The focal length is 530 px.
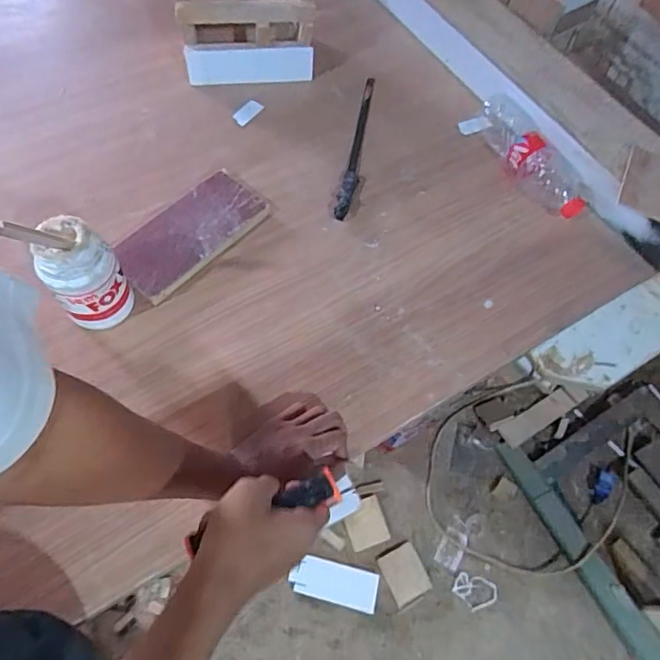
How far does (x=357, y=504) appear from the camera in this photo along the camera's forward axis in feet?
1.867

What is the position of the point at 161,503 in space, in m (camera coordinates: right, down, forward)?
(-0.177, 0.183, 0.557)

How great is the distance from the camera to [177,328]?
65.6cm

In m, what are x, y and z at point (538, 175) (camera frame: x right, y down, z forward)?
(0.305, -0.226, 0.772)

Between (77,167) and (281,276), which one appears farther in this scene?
(77,167)

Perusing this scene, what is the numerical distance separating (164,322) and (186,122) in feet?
1.145

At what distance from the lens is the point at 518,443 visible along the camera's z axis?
1.348m

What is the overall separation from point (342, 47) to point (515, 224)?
17.64 inches

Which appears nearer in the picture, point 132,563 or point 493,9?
point 132,563

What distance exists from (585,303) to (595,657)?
34.73 inches

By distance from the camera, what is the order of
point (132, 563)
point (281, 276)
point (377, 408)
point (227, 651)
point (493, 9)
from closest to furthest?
point (132, 563), point (377, 408), point (281, 276), point (493, 9), point (227, 651)

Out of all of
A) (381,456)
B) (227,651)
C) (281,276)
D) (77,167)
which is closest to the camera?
(281,276)

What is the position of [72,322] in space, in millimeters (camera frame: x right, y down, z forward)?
(-305, -9, 627)

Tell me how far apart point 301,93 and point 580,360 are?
0.599 metres

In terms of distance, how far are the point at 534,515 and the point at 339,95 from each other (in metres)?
1.042

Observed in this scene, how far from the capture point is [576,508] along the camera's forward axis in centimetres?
127.2

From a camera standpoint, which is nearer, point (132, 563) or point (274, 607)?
point (132, 563)

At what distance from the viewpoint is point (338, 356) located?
65.6cm

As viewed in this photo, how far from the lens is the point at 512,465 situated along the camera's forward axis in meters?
1.331

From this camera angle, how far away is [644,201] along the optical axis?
2.244 feet

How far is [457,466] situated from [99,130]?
1.080 meters

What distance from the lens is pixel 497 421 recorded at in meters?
1.366

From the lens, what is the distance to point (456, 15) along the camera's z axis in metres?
0.933
